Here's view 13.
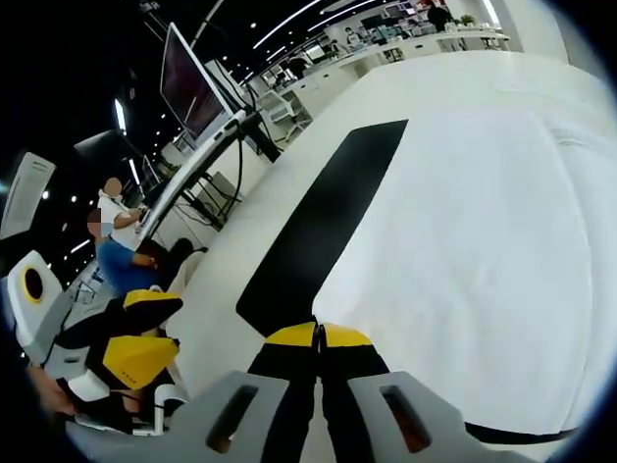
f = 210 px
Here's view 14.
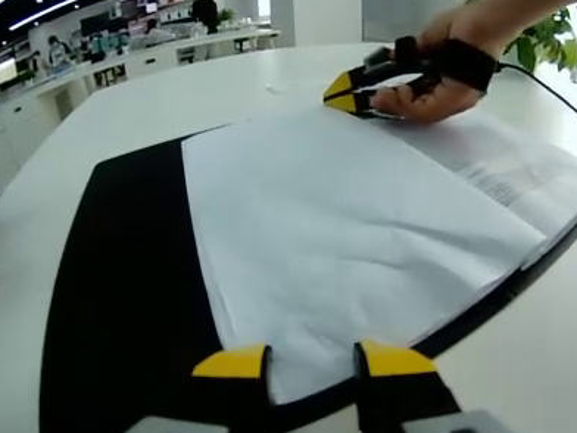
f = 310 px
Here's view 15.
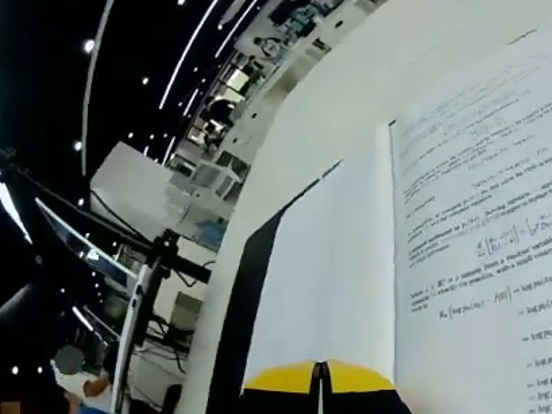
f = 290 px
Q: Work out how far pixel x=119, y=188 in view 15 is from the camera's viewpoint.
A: 4058 millimetres.
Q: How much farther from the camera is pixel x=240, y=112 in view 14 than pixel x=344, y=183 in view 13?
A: 162 millimetres.
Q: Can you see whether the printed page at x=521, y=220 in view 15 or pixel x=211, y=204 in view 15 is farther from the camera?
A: Pixel x=211, y=204 in view 15.
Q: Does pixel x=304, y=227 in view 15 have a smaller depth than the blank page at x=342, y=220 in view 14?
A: No.
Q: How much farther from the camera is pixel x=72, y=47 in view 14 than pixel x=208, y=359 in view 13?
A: 3763 millimetres.
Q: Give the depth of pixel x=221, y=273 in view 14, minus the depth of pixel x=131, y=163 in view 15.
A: -4165 millimetres.
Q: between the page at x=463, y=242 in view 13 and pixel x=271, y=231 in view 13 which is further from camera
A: Pixel x=271, y=231 in view 13.
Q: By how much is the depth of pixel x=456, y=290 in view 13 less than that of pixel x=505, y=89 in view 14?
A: 387 millimetres.
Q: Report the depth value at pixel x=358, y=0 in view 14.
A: 2453 millimetres.
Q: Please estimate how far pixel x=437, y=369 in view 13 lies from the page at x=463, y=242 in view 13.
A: 81 millimetres.
